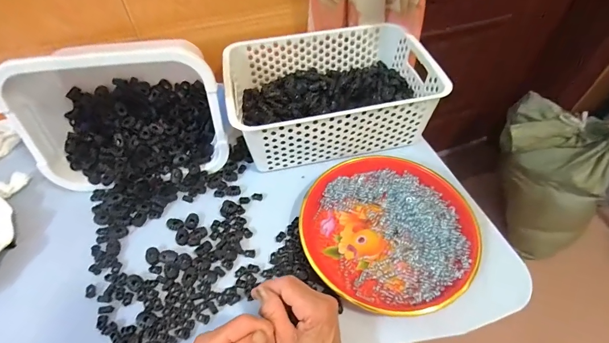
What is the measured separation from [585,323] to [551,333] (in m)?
0.144

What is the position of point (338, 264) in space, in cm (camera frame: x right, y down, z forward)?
(4.3, 11.6, 39.9)

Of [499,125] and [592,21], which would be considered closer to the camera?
[592,21]

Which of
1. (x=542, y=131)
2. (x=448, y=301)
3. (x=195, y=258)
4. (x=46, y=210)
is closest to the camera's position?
(x=448, y=301)

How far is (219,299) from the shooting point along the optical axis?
14.82 inches

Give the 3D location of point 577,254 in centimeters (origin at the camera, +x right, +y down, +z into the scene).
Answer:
(121.8, 36.9, 141.6)

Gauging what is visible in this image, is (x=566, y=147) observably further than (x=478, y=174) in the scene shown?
No

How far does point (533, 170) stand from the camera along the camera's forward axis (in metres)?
1.157

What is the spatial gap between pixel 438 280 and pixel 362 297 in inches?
3.61

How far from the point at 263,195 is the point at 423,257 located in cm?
23.2

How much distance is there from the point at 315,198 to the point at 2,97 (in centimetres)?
39.9

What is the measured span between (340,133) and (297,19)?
0.802 feet

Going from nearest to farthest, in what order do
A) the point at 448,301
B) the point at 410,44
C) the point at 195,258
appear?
the point at 448,301, the point at 195,258, the point at 410,44

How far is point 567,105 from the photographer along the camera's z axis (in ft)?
4.167

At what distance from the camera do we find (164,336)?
0.352m

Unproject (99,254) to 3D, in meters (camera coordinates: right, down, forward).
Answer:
(-0.265, 0.107, 0.413)

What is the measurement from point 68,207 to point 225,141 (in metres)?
0.251

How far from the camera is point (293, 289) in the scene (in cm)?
32.2

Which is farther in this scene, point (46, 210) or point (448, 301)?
point (46, 210)

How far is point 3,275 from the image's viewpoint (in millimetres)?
396

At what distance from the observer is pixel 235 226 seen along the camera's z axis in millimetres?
438

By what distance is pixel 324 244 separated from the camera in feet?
1.373

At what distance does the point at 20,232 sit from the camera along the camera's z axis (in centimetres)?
43.3
